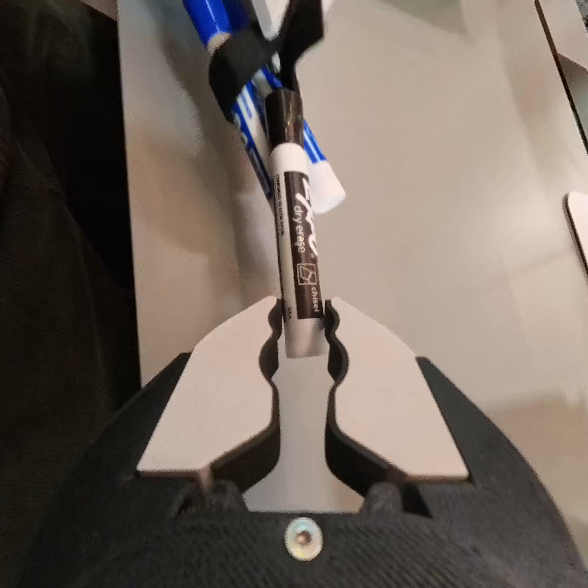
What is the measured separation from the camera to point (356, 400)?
0.078 meters

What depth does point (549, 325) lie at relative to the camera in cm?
30.1

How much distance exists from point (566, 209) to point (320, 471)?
43.2cm

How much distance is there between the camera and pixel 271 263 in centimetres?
20.1

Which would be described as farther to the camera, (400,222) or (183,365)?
(400,222)

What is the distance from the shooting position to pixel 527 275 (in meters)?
0.311

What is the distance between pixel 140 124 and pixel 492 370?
11.97 inches

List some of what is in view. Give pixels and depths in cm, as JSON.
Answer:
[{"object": "black marker", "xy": [295, 228], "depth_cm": 13.6}, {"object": "strap", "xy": [238, 65], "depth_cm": 15.0}, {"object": "blue markers", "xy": [250, 138], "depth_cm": 15.3}]

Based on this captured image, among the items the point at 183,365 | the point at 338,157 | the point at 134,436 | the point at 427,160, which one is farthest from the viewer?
the point at 427,160

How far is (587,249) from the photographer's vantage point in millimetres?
368

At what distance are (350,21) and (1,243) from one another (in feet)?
1.080

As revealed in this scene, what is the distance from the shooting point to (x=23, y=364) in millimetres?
178

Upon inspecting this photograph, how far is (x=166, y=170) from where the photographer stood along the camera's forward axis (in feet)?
0.632

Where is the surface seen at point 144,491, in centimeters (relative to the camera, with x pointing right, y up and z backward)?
(-2.8, -3.8, -5.8)

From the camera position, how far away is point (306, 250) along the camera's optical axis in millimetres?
135

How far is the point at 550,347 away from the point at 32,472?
41.0 centimetres

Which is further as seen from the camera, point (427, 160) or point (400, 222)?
point (427, 160)

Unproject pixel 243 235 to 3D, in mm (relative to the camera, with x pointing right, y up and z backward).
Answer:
(-31, 35, -200)
